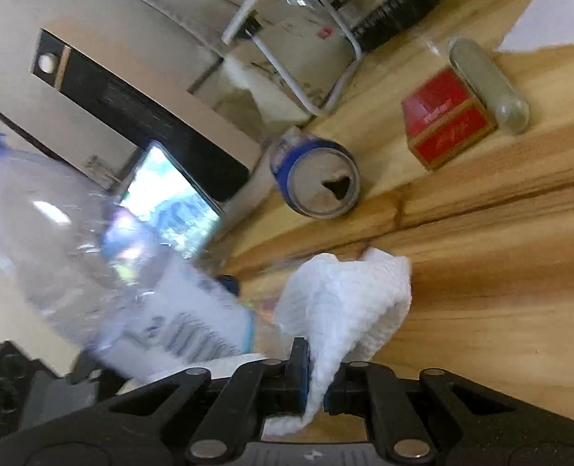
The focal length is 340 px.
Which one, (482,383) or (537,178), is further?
(537,178)

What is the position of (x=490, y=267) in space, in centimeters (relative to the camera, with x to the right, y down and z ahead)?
(8.3, 1.2, 12.4)

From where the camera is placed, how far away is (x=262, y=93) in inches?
22.44

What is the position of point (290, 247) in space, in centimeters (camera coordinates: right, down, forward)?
(0.3, 1.3, 31.9)

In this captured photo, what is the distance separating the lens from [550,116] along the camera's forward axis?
0.437 feet

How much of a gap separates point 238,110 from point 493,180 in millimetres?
559

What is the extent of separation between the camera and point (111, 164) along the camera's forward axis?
61.5 cm

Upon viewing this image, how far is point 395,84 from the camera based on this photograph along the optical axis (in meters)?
0.360

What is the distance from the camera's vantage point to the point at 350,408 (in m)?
0.082

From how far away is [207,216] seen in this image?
0.457m

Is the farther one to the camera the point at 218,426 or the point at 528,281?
the point at 528,281

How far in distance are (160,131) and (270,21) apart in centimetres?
36.0

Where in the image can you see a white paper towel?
(346, 305)

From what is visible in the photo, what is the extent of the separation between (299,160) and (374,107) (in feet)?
0.583

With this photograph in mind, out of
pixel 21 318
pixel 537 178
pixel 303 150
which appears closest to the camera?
pixel 537 178

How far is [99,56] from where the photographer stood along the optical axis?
463 mm

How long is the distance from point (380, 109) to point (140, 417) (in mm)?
360

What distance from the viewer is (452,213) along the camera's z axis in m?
0.162
